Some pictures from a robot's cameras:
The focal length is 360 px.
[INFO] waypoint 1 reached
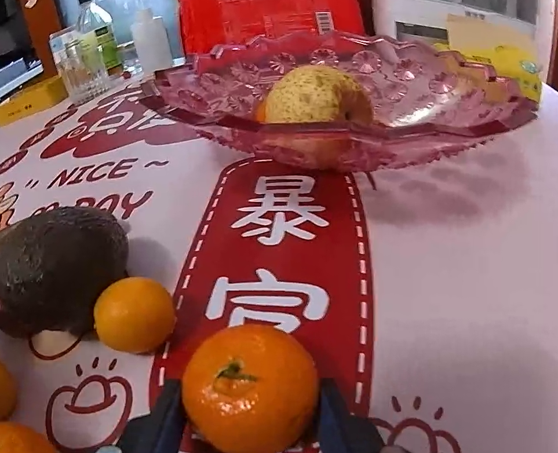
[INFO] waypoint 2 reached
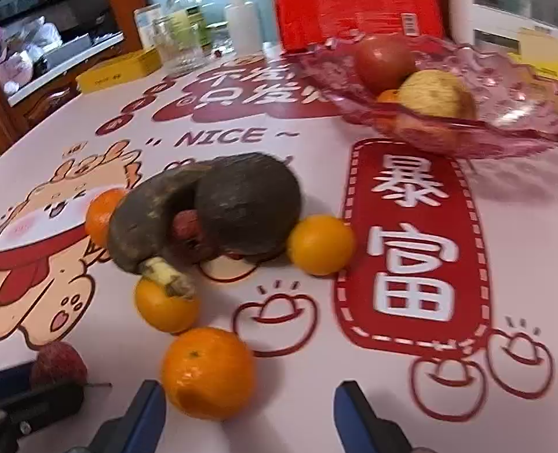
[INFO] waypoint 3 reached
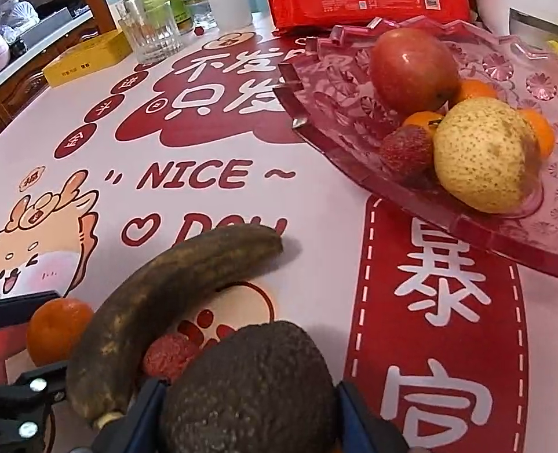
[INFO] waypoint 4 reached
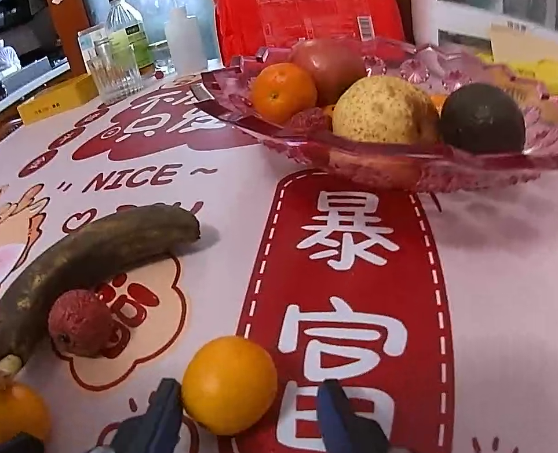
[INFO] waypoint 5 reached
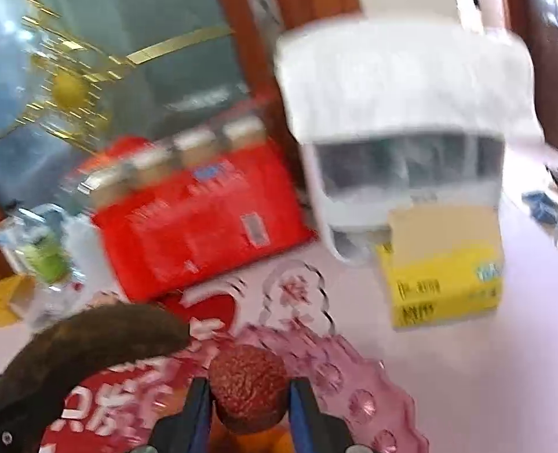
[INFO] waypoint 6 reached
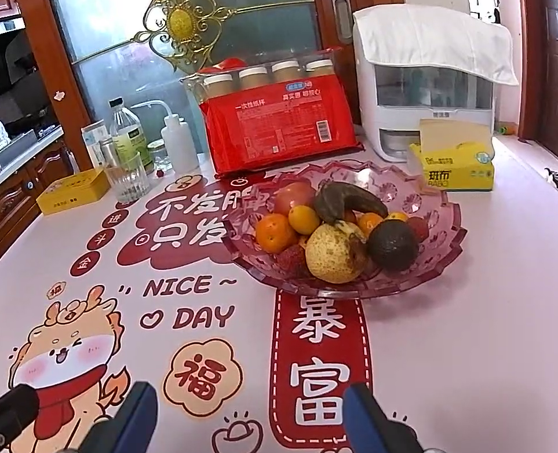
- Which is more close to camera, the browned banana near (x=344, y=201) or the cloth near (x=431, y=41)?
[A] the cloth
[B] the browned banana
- [B] the browned banana
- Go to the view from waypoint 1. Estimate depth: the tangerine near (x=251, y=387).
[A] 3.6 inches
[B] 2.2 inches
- [A] 3.6 inches
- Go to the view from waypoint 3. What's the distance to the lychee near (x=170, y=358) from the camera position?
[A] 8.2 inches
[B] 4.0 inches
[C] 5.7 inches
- [C] 5.7 inches
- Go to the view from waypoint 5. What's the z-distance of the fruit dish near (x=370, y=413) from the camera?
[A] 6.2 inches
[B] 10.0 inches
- [B] 10.0 inches
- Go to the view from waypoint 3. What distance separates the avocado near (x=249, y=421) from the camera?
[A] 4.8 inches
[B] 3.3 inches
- [B] 3.3 inches
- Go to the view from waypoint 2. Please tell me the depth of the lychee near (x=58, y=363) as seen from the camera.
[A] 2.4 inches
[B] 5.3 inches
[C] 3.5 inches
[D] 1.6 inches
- [B] 5.3 inches
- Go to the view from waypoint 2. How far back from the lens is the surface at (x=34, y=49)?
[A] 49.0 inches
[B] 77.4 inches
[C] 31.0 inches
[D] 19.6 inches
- [A] 49.0 inches
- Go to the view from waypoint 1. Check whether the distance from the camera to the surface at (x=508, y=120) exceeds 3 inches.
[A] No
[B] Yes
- [B] Yes
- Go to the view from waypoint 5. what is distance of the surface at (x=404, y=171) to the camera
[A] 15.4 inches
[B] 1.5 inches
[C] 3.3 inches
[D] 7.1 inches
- [A] 15.4 inches
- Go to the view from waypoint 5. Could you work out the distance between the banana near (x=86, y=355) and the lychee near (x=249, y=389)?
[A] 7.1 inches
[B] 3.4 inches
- [B] 3.4 inches
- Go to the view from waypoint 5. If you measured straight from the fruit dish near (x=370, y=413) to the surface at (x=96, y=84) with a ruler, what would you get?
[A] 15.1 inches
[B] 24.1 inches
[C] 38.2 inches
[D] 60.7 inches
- [B] 24.1 inches
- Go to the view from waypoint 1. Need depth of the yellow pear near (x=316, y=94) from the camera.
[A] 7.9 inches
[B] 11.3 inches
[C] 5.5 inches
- [A] 7.9 inches
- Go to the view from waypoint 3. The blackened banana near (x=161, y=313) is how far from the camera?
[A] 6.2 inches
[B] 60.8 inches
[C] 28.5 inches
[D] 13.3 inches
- [A] 6.2 inches
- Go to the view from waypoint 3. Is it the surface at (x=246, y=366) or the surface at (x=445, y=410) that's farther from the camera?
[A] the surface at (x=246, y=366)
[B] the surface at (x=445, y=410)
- [B] the surface at (x=445, y=410)
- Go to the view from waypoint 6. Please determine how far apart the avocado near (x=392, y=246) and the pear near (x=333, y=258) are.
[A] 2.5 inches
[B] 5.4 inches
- [A] 2.5 inches
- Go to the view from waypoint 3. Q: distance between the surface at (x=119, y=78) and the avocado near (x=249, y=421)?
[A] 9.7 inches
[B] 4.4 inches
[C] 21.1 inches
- [C] 21.1 inches
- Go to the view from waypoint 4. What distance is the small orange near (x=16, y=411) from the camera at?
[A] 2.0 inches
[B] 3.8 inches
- [B] 3.8 inches
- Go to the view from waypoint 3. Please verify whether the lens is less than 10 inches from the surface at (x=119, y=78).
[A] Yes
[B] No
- [B] No
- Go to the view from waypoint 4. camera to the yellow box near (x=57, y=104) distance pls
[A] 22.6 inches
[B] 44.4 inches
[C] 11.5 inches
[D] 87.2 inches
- [A] 22.6 inches
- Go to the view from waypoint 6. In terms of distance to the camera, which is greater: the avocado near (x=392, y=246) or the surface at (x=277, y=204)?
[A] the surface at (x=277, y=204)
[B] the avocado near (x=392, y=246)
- [A] the surface at (x=277, y=204)
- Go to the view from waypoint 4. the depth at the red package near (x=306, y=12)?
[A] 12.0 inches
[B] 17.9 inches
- [B] 17.9 inches
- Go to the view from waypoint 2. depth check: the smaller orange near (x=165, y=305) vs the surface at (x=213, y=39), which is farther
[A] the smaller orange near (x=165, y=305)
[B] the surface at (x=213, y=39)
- [B] the surface at (x=213, y=39)
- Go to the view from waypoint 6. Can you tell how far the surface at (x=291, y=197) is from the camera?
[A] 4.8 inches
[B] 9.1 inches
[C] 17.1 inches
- [C] 17.1 inches
